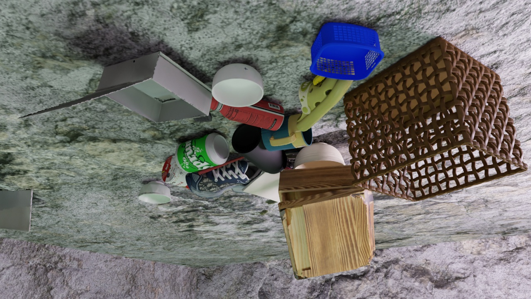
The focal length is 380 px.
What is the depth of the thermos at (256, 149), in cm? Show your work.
Edge pixels: (235, 129), (285, 167)
Physical span across the view ≈ 17.1 cm
Span in pixels = sqrt((285 - 235)^2 + (167 - 129)^2) = 63 px
Distance = focal length * physical span / span in pixels = 380 * 17.1 / 63 = 103.1 cm
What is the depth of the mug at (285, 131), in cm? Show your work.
Edge pixels: (261, 139), (311, 129)
Physical span across the view ≈ 12.4 cm
Span in pixels = sqrt((311 - 261)^2 + (139 - 129)^2) = 51 px
Distance = focal length * physical span / span in pixels = 380 * 12.4 / 51 = 92.4 cm
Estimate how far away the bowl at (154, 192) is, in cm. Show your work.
Edge pixels: (138, 193), (170, 193)
Physical span across the view ≈ 11.7 cm
Span in pixels = 170 - 138 = 32 px
Distance = focal length * physical span / span in pixels = 380 * 11.7 / 32 = 138.9 cm
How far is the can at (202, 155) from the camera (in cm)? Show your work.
Edge pixels: (176, 163), (228, 145)
Physical span across the view ≈ 15.1 cm
Span in pixels = sqrt((228 - 176)^2 + (163 - 145)^2) = 55 px
Distance = focal length * physical span / span in pixels = 380 * 15.1 / 55 = 104.3 cm
